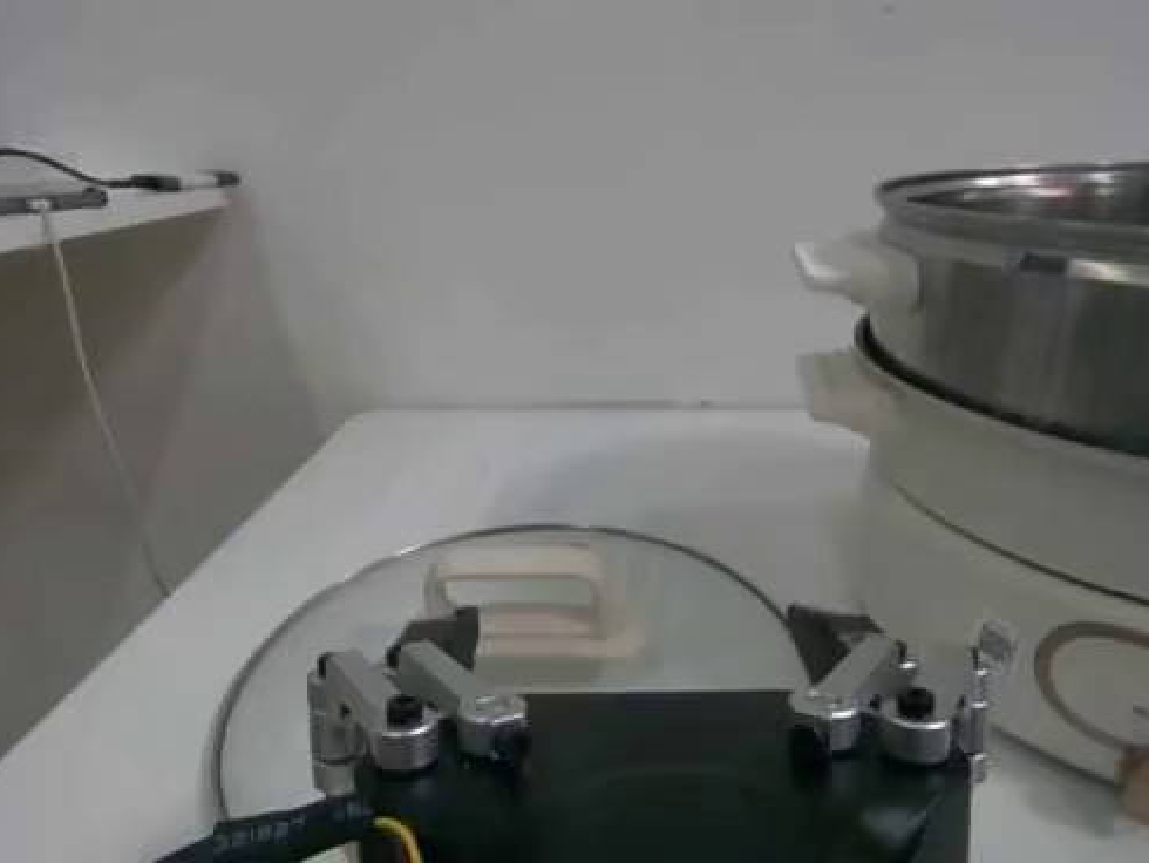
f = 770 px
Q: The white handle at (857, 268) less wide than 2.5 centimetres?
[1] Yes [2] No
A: [2]
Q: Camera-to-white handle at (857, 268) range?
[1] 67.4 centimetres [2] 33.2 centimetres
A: [2]
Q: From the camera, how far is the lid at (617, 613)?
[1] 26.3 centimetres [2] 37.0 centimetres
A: [2]
